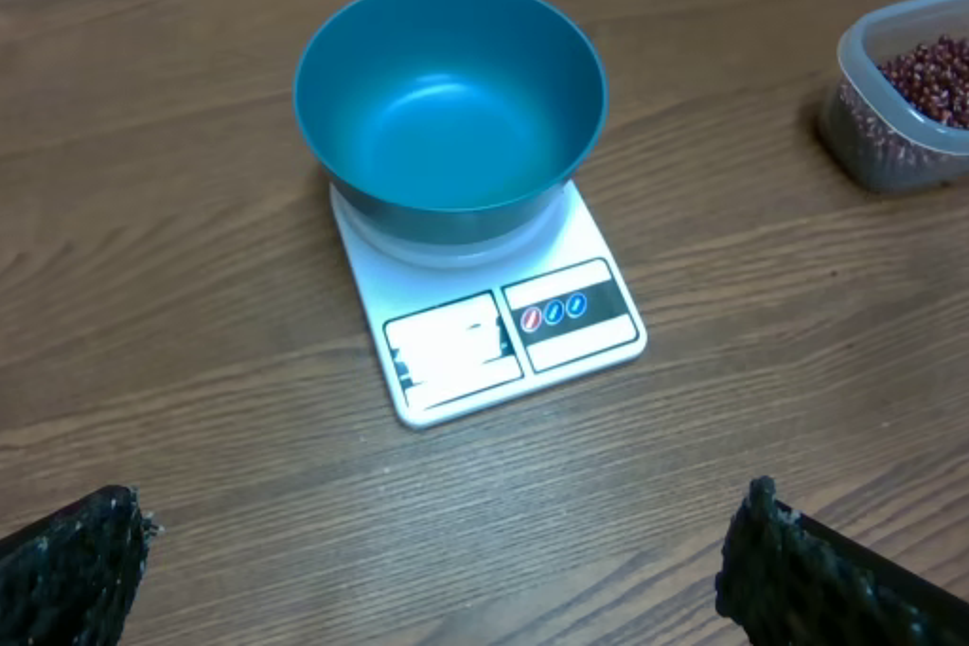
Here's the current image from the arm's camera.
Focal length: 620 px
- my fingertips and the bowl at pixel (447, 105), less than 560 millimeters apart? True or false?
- true
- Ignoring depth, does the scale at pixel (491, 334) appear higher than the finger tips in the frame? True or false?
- true
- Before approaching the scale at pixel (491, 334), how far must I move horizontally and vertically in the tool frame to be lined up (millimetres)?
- 26 millimeters right, 98 millimeters down
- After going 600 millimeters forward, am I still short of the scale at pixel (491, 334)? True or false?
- false
